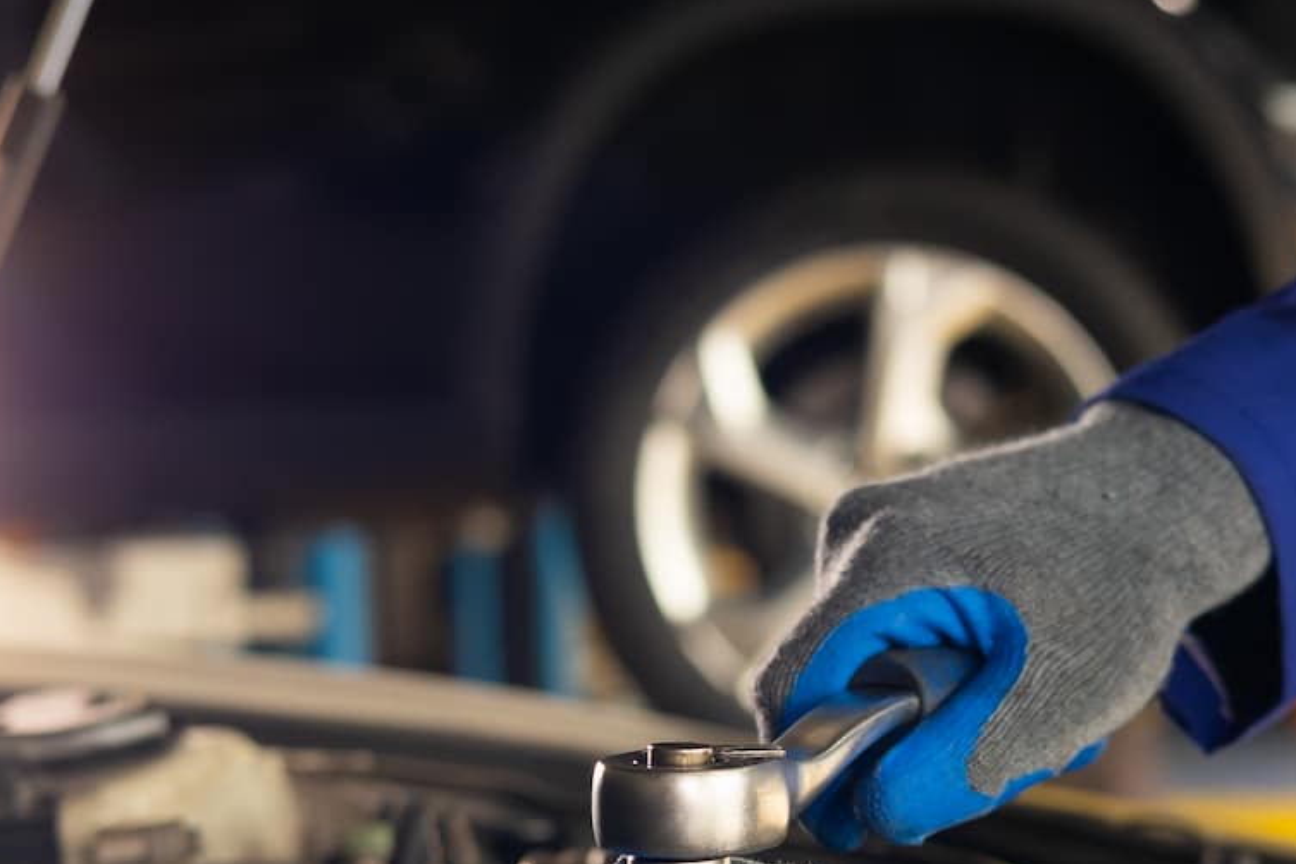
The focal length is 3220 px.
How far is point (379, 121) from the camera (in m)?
3.324
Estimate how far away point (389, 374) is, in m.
3.365
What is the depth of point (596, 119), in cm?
330.8
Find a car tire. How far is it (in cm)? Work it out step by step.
Pixel: (761, 277)
Opposite edges: (591, 572), (1061, 210)
Apparent size = √((1061 − 591)² + (572 − 210)²) = 593 px
Physical size ≈ 62.0 cm
Depth = focal length × physical size / apparent size = 3220 × 62.0 / 593 = 336.7 cm
